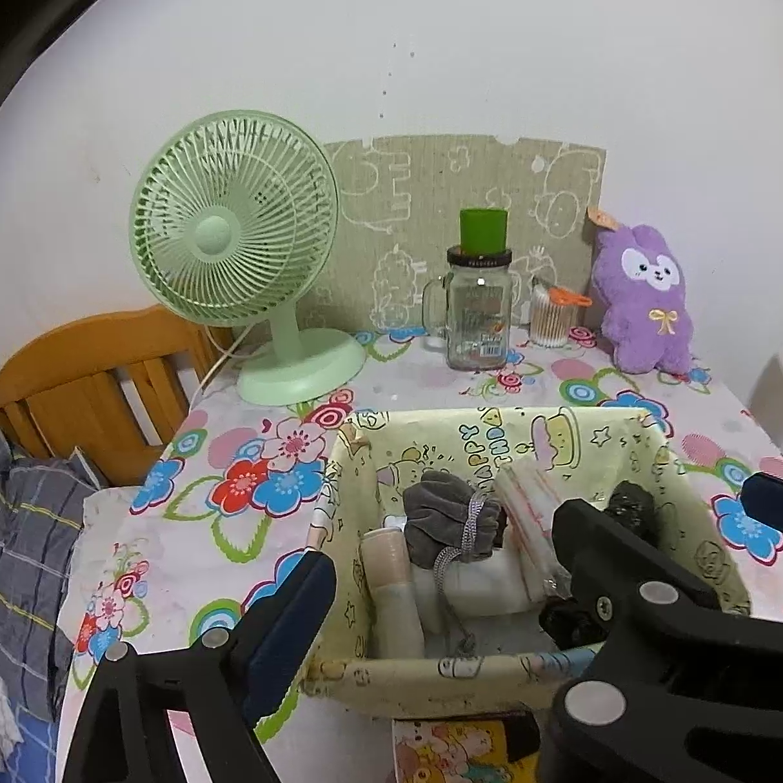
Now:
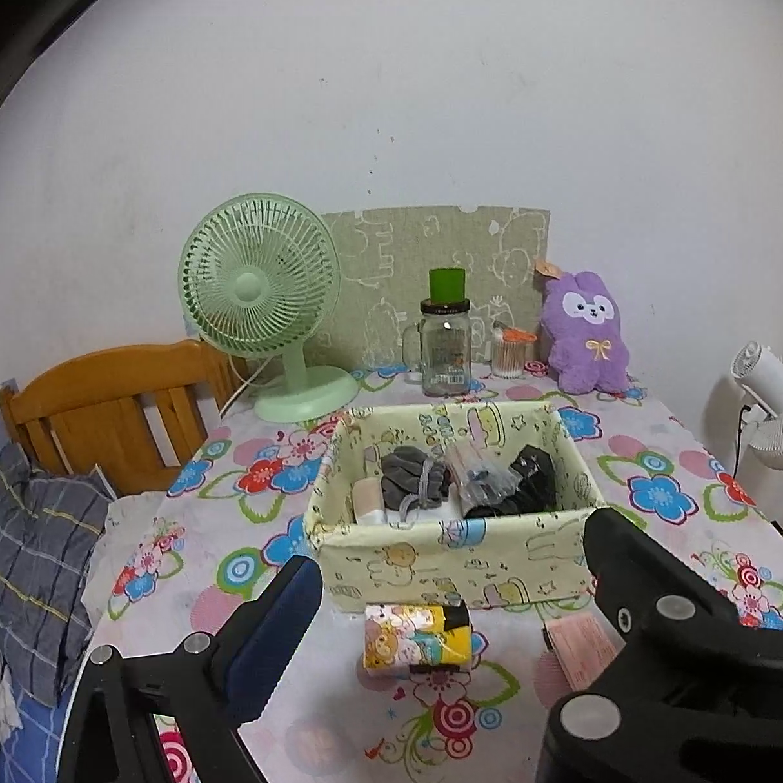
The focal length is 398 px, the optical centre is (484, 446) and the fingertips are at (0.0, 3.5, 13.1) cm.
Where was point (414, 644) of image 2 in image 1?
[468, 782]
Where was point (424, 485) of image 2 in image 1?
[471, 537]
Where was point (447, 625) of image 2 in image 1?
[512, 752]
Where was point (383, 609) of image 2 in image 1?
[419, 728]
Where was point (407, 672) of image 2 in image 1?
out of view
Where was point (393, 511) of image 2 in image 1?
[423, 570]
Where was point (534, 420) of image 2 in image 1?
[622, 433]
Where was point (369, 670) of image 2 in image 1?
out of view
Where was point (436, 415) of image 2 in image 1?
[485, 426]
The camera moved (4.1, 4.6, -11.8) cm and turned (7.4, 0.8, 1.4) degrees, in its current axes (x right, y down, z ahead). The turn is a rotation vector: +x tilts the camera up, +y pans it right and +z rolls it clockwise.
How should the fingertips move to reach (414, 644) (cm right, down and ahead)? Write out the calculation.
In image 1: (468, 782)
Lens distortion: too large to triangulate
Estimated depth ≈ 23.5 cm
Right of the camera ≈ -4.6 cm
Down from the camera ≈ 13.0 cm
Offset = (right, down, depth) - fingertips = (-4.6, 13.0, 23.5) - (0.0, 3.5, 13.1) = (-4.6, 9.5, 10.4) cm
Between the fingers? no
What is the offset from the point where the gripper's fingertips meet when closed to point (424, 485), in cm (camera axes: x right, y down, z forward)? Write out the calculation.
In image 1: (471, 537)
Lens distortion: small
Without the rotation = (471, 537) rotated by (-7.4, -0.8, -1.4) degrees = (468, 593)
Disparity in y = 593 - 485 = 108 px
Pixels from centre = 593 - 446 = 147 px
Depth = (focal length × move down - pixels from centre × move ahead) / disparity = (398 × 4.6 - 147 × (-11.8)) / 108 = (1830.8 - (-1734.6)) / 108 = 3565.4 / 108 = 33.0 cm
Right of the camera = (x - centre x) × depth / focal length = (424 - 484) × 33.0 / 398 = -5.0 cm
Down from the camera = (y - centre y) × depth / focal length = (485 - 446) × 33.0 / 398 = 3.2 cm
Offset = (right, down, depth) - fingertips = (-5.0, 3.2, 33.0) - (0.0, 3.5, 13.1) = (-5.0, -0.3, 19.9) cm
Between the fingers? no
